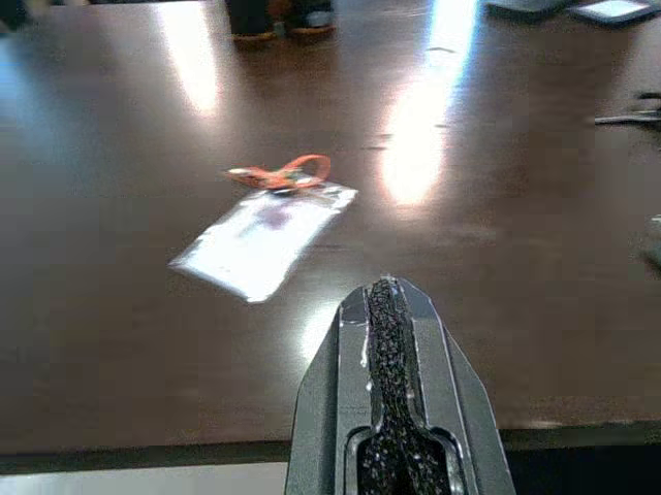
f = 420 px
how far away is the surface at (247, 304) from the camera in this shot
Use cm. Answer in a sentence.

The surface at (247, 304) appears at a camera distance of 23.5 cm.

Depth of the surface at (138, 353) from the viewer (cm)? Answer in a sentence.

In camera coordinates, the surface at (138, 353) has a depth of 21.4 cm.

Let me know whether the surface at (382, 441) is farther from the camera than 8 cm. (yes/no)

No

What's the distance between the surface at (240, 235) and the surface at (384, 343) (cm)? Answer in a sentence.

In the real scene, the surface at (240, 235) and the surface at (384, 343) are separated by 20.9 cm, point to point.

